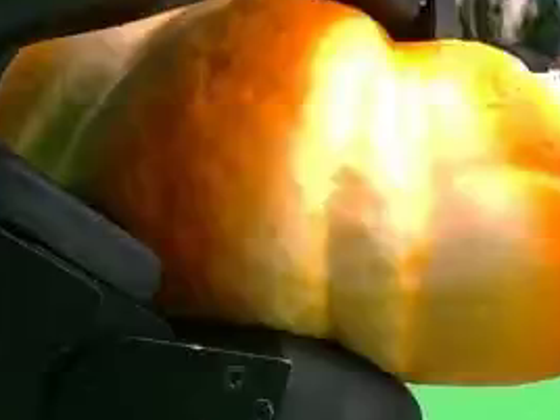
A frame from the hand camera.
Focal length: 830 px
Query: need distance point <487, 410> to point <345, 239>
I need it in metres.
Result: 0.370 m
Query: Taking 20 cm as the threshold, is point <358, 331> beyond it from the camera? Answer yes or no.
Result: no
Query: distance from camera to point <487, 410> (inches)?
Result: 17.4 in
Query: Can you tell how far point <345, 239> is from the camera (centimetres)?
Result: 10.1 cm
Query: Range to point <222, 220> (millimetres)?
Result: 99 mm
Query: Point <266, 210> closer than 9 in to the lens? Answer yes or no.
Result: yes
